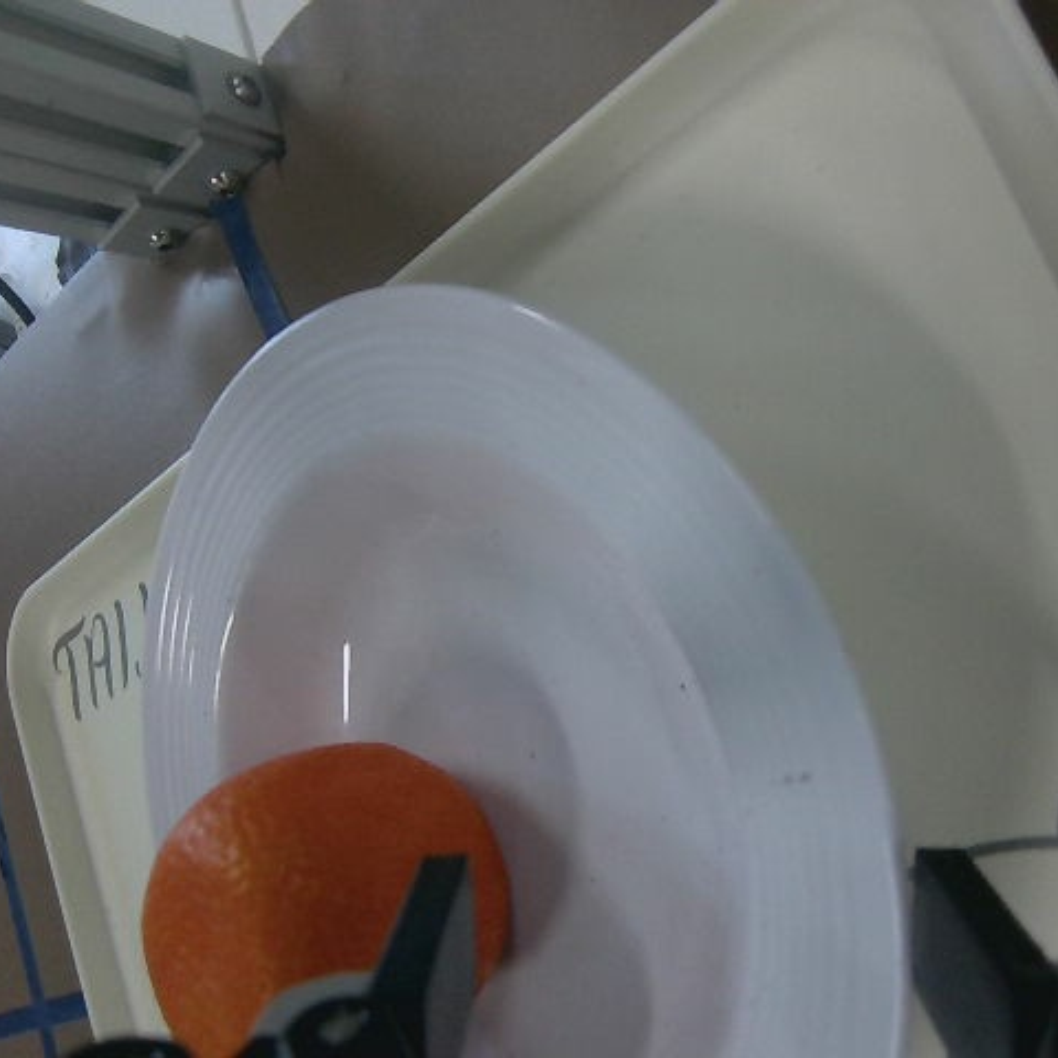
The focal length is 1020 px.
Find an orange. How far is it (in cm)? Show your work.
Position in the image: (283, 876)
Endpoints: (144, 939), (493, 837)
Apparent span = sqrt((493 - 144)^2 + (939 - 837)^2) = 364 px
Real span ≈ 7.7 cm
Depth = focal length * real span / apparent span = 1020 * 7.7 / 364 = 21.6 cm
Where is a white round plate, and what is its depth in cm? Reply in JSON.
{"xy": [455, 541], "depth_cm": 23.8}
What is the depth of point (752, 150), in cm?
20.7
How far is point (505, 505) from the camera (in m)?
0.22
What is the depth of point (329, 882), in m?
0.20
